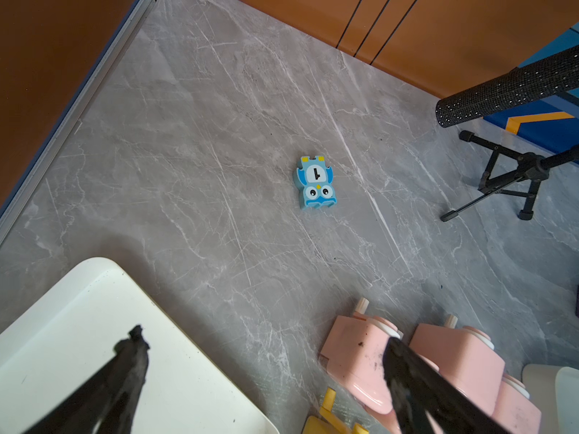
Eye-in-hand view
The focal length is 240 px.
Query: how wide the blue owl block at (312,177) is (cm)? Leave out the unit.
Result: 5.4
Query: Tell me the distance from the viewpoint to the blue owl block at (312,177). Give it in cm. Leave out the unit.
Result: 34.0
